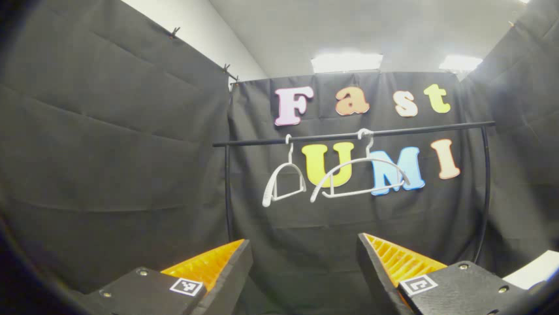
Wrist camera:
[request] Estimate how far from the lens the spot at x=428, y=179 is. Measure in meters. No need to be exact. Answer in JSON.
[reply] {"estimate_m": 1.00}
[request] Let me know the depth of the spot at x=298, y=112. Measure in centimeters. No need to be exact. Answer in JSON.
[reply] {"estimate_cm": 140}
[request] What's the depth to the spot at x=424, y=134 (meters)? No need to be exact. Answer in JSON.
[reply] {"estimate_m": 1.07}
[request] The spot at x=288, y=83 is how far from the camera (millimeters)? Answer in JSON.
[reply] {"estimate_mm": 1480}
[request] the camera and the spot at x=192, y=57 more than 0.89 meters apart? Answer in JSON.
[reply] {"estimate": true}
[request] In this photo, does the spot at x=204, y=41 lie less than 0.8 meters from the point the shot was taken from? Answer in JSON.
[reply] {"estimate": false}
